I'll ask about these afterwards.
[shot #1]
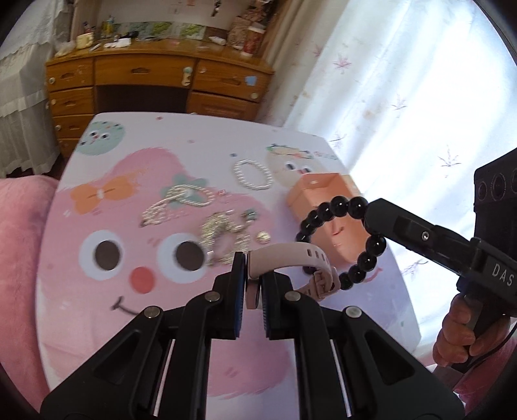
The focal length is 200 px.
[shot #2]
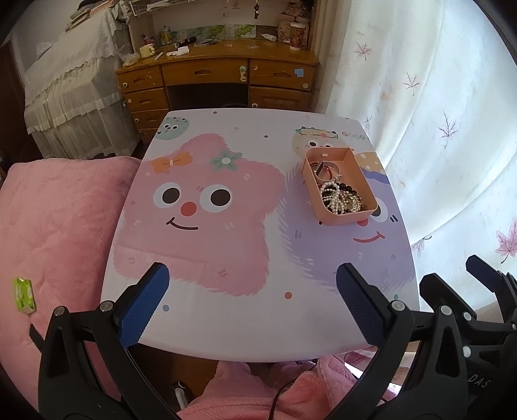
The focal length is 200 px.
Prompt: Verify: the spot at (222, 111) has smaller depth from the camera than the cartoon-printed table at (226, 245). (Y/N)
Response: N.

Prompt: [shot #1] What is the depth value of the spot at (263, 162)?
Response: Approx. 41.3 centimeters.

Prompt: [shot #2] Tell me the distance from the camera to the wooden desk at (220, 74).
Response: Approx. 89.5 centimeters.

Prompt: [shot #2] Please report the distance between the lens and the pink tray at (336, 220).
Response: Approx. 36.6 centimeters.

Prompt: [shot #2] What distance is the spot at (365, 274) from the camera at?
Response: Approx. 33.0 centimeters.

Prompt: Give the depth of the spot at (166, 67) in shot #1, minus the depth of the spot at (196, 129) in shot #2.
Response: 10.8 centimeters.

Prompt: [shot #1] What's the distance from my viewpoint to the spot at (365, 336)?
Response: Approx. 5.4 centimeters.

